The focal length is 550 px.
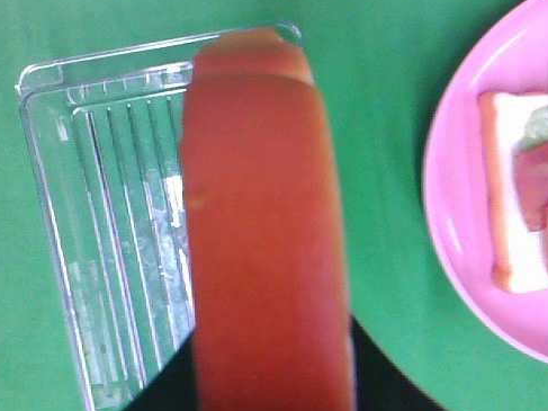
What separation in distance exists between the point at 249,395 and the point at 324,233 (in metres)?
0.021

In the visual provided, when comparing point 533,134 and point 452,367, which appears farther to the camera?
point 452,367

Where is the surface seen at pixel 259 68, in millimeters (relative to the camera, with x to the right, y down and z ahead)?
(-2, -19, 77)

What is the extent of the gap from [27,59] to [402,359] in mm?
268

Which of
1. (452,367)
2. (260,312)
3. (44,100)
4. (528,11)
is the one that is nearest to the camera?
(260,312)

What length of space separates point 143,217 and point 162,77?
0.078 meters

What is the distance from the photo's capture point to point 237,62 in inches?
3.09

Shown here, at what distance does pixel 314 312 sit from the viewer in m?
0.065

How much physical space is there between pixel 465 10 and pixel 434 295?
0.524 ft

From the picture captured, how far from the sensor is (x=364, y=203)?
31.5 centimetres

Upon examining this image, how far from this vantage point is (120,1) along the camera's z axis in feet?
0.967

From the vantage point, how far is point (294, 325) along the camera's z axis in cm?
6.5

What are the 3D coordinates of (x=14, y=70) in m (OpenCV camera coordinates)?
(-0.139, -0.072, 0.298)

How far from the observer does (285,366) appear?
0.065 meters

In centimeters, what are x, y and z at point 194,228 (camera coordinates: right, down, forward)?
(-0.9, 0.3, 6.6)

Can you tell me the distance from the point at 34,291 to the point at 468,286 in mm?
239

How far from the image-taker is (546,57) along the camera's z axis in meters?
0.297

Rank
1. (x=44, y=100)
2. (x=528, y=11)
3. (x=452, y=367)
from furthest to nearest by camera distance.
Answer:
(x=452, y=367) → (x=44, y=100) → (x=528, y=11)

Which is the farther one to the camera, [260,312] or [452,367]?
[452,367]

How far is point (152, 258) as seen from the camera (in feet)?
1.028

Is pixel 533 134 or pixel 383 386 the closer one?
pixel 383 386

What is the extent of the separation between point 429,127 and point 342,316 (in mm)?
261

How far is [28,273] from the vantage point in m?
0.313
